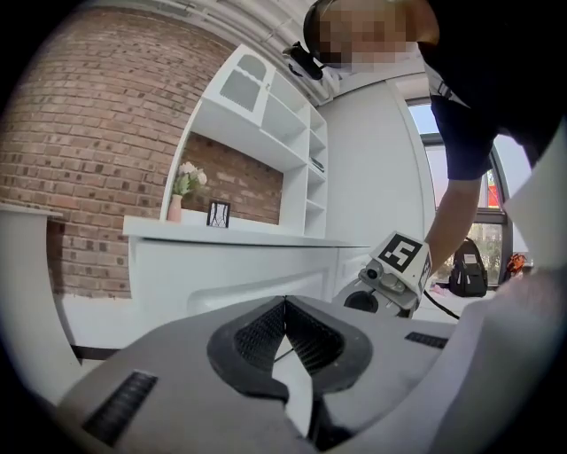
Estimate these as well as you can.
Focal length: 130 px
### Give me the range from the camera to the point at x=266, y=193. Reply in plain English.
Estimated at 1013 mm.

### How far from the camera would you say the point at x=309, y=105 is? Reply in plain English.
Roughly 916 mm from the viewpoint.

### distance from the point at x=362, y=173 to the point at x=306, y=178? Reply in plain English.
That's roughly 667 mm.

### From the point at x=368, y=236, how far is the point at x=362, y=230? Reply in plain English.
Close to 71 mm.

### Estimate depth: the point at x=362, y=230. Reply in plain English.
I'd say 1073 mm.

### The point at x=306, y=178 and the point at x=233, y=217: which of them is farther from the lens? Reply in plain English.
The more distant is the point at x=306, y=178.

